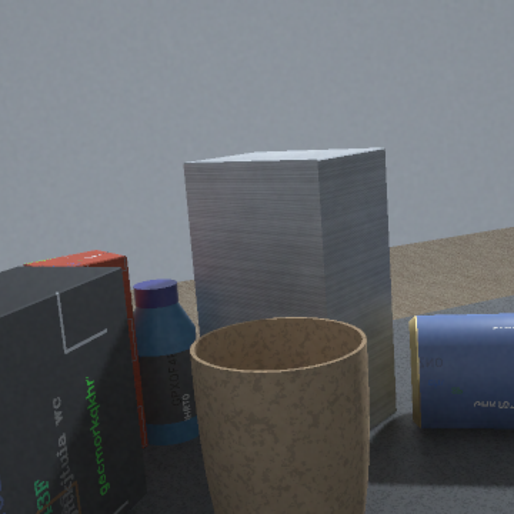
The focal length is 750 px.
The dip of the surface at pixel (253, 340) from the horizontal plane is 90°.
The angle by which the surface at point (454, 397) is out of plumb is 6°.
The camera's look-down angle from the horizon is 11°.
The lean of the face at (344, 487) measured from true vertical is 5°.
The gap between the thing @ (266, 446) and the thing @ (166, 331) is 3.7 in.
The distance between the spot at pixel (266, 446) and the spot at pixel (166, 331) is 6.9 in.
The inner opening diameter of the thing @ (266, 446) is 3.3 in.
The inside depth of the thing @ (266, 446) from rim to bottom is 4.0 in.
